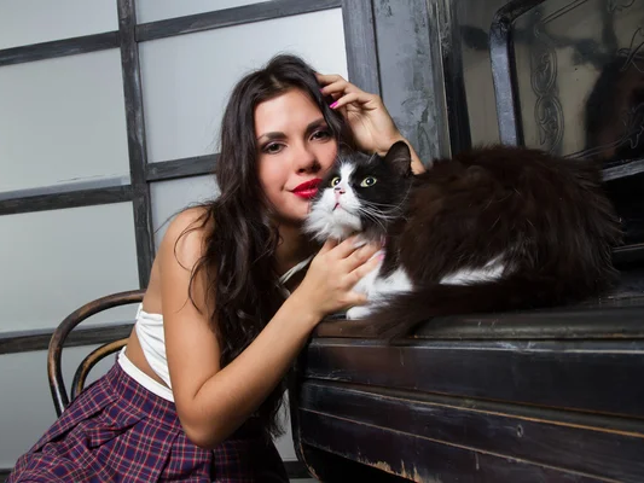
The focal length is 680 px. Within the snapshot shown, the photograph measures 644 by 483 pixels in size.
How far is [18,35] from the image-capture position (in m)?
2.50

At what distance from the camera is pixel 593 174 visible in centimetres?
105

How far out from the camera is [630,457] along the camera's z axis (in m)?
0.49

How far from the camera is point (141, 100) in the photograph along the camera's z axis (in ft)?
7.67

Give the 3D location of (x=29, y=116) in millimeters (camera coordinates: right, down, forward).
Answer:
(-1062, -454, 2478)

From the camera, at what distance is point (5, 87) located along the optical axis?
2499mm

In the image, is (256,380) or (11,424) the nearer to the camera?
(256,380)

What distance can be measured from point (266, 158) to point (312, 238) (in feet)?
0.67

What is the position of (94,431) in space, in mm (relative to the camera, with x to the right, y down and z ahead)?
(-464, 389, 1396)

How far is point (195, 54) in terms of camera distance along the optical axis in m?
2.33

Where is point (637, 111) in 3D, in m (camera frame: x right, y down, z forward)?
(0.51, -0.21, 1.11)

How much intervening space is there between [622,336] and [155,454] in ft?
3.47

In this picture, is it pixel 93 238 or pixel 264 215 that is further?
pixel 93 238

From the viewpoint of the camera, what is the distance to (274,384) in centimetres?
115

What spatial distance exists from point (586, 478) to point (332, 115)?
1.10m

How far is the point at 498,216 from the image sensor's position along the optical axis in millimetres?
903

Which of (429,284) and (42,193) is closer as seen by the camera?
(429,284)

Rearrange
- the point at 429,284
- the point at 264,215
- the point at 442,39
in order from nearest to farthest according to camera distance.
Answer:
the point at 429,284 → the point at 264,215 → the point at 442,39

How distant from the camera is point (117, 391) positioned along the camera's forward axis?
149 centimetres

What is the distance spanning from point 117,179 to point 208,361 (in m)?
1.32

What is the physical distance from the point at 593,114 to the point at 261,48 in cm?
131

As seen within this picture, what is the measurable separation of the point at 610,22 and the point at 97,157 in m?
1.78

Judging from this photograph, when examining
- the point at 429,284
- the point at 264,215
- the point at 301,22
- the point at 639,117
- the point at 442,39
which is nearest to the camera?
the point at 429,284
